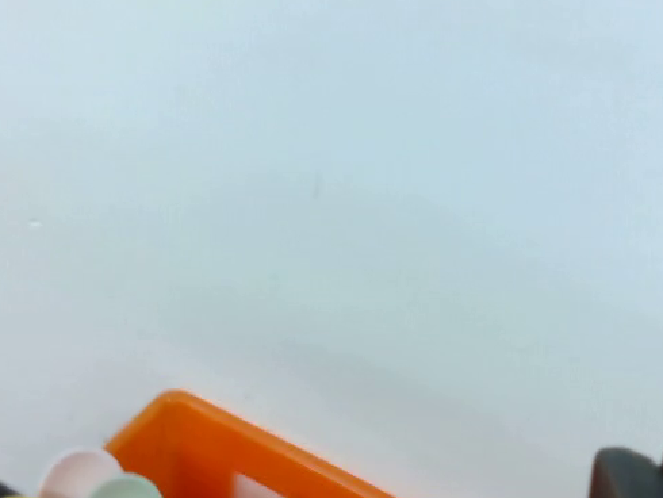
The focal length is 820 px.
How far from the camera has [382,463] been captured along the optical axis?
1.088 ft

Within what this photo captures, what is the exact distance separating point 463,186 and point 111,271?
0.583 feet

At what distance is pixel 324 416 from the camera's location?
334mm

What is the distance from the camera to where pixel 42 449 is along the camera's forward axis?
46.1 cm

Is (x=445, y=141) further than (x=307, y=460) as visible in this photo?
No

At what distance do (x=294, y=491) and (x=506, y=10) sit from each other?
21.2 centimetres

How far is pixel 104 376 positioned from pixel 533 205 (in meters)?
0.25

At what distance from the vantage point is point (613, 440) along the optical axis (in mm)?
281

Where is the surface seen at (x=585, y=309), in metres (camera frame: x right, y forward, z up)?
(0.080, 0.259, -0.019)

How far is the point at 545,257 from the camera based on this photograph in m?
0.25

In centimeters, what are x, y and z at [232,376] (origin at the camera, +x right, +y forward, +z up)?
(-4.2, 34.7, -5.5)

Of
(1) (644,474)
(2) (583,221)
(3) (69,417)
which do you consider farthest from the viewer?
(3) (69,417)

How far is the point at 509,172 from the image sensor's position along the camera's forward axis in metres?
0.25

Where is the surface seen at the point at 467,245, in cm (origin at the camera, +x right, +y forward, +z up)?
(4.3, 26.2, 0.1)

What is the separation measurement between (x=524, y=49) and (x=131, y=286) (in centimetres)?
20.6

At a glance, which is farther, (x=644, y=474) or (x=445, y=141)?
(x=445, y=141)

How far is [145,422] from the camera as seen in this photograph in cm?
34.7

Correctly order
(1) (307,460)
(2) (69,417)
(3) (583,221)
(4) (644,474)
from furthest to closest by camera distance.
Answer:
(2) (69,417), (1) (307,460), (3) (583,221), (4) (644,474)

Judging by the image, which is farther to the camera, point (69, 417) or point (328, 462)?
point (69, 417)

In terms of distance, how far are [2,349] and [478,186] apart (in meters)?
0.30

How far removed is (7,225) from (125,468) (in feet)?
0.43

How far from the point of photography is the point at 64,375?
1.388ft

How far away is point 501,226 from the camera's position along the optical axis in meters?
0.25
